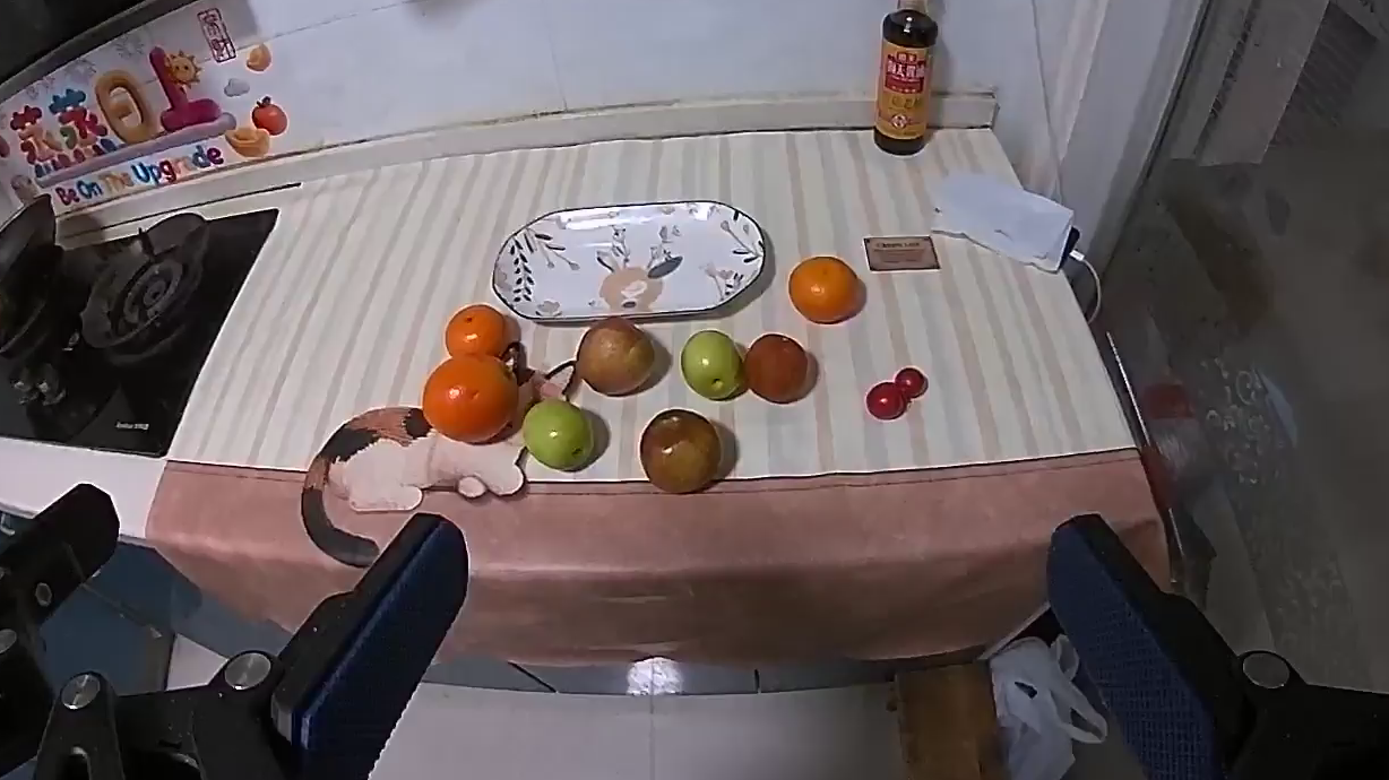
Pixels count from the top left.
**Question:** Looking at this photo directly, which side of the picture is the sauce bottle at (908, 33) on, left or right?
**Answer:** Right.

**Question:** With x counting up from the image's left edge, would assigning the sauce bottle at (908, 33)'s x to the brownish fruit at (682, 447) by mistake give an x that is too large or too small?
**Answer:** Too large.

